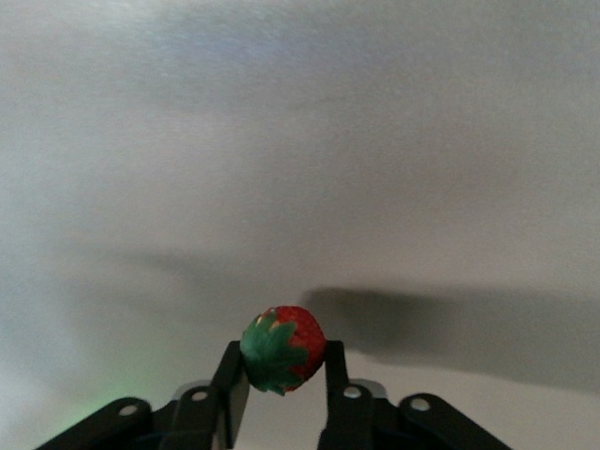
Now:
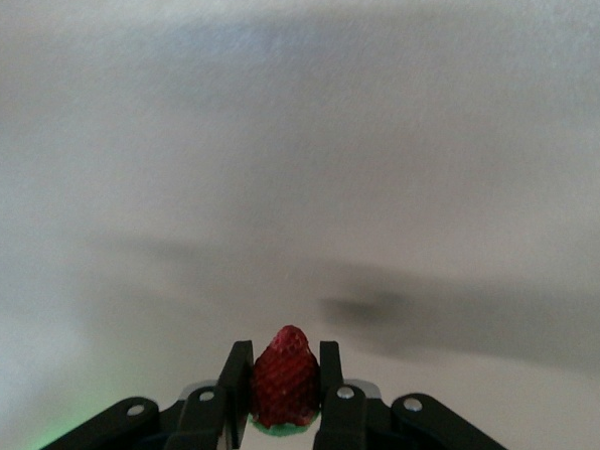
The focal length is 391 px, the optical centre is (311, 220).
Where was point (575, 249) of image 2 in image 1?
[591, 144]
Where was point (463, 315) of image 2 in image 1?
[453, 252]
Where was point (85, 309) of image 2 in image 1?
[56, 283]
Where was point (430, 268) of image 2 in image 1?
[405, 193]
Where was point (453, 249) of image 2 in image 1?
[430, 164]
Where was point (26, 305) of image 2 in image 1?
[3, 284]
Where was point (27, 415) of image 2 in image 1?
[31, 400]
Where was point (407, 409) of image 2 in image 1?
on the gripper
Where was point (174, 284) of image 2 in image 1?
[132, 245]
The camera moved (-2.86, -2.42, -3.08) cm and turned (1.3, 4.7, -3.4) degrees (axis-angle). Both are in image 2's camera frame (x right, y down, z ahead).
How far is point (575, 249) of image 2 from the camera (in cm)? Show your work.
Match in image 1: (591, 144)
Lens distortion: small
Without the rotation = (591, 144) rotated by (-1.3, -4.7, 3.4) degrees = (548, 172)
Shift in y = 172 - 249 = -77 px
Pixels from centre = 172 - 220 = -48 px
Depth = (focal length × move down - pixels from centre × move ahead) / shift = (391 × (-2.42) - (-48) × (-3.08)) / (-77) = (-946.22 - 147.84) / (-77) = -1094.06 / (-77) = 14.2 cm
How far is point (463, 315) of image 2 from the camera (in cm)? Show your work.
Match in image 1: (453, 252)
Lens distortion: small
Without the rotation = (453, 252) rotated by (-1.3, -4.7, 3.4) degrees = (416, 267)
Shift in y = 267 - 315 = -48 px
Pixels from centre = 267 - 220 = 47 px
Depth = (focal length × move down - pixels from centre × move ahead) / shift = (391 × (-2.42) - 47 × (-3.08)) / (-48) = (-946.22 - (-144.76)) / (-48) = -801.46 / (-48) = 16.7 cm
